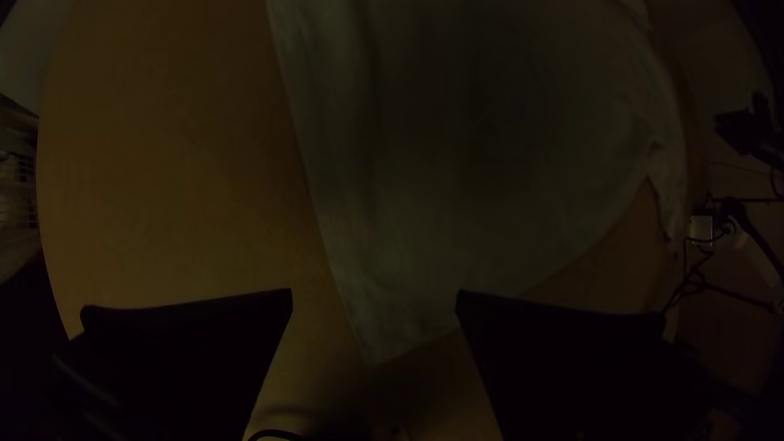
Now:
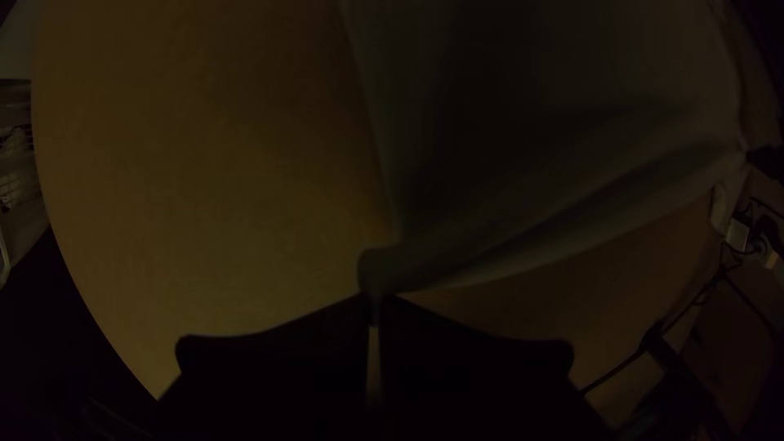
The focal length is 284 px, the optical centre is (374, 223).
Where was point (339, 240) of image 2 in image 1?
[278, 251]
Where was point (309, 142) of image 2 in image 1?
[258, 173]
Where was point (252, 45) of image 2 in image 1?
[222, 102]
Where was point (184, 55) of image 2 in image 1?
[174, 106]
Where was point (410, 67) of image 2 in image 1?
[329, 114]
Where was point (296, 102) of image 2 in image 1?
[250, 144]
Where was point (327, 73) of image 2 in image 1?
[272, 122]
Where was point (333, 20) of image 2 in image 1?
[278, 85]
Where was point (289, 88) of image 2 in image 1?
[245, 134]
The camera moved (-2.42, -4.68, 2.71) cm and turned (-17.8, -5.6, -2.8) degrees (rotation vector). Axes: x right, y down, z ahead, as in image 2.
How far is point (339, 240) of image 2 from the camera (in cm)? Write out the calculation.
In image 1: (278, 251)
Lens distortion: small
Corrected for the turn = (278, 251) rotated by (17.8, 5.6, 2.8) degrees = (308, 158)
Shift in y = 158 - 240 = -82 px
Pixels from centre = 158 - 223 = -65 px
Depth = (focal length * move down - pixels from centre * move ahead) / shift = (284 * (-4.68) - (-65) * 2.71) / (-82) = (-1329.12 - (-176.15)) / (-82) = -1152.97 / (-82) = 14.1 cm
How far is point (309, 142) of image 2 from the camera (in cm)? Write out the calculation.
In image 1: (258, 173)
Lens distortion: too large to triangulate
Depth by eye: about 12.6 cm
